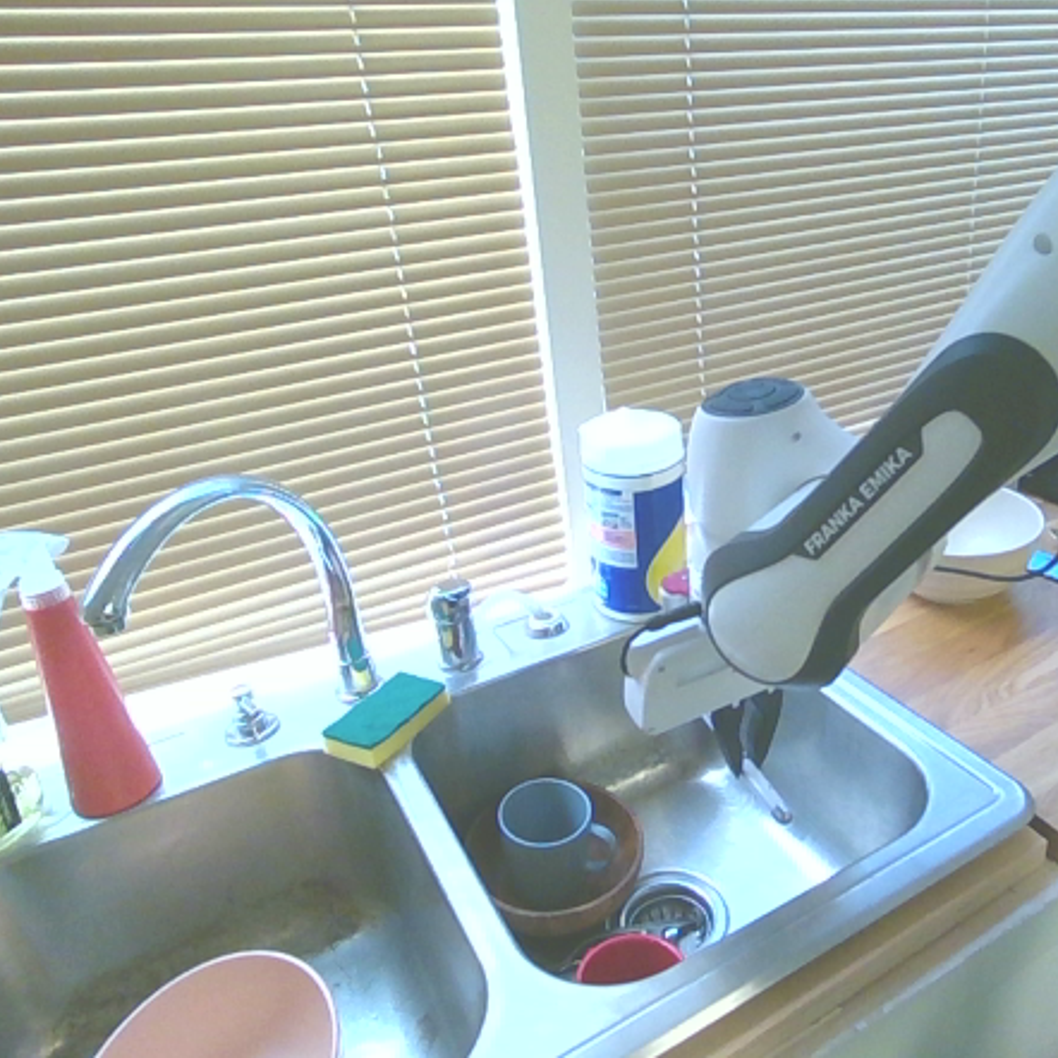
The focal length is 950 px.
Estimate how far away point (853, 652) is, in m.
0.517
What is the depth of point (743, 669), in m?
0.717
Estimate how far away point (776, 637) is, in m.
0.524
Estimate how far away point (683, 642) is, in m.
0.682
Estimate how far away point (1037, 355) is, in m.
0.420
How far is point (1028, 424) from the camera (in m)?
0.426
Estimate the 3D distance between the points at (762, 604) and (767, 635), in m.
0.018
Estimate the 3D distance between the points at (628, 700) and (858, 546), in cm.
28.3
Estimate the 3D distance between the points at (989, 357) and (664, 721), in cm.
39.0
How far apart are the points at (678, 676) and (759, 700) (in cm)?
9.6
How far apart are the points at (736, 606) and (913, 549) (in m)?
0.112
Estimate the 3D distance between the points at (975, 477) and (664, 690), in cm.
32.2
